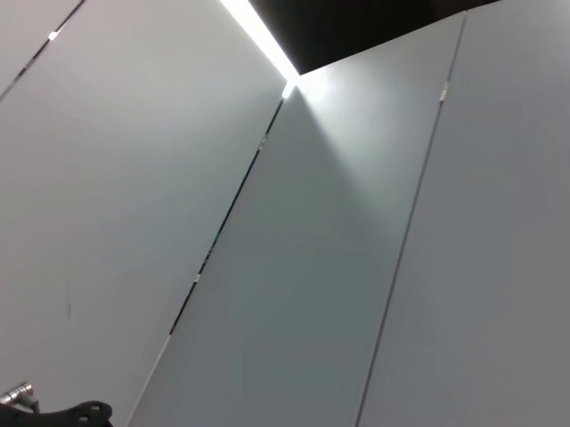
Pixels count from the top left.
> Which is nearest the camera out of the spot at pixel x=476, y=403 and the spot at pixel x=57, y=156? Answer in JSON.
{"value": "spot at pixel x=476, y=403"}
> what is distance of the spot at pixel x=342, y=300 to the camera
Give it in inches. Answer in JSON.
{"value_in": 27.9}
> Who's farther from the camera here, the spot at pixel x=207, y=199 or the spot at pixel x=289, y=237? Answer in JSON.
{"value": "spot at pixel x=207, y=199"}
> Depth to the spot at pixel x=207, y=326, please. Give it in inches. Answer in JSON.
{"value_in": 33.8}
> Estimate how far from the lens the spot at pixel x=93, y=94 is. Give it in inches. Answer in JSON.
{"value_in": 33.2}
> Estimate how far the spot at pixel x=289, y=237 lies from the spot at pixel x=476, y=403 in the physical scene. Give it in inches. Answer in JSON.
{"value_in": 16.0}
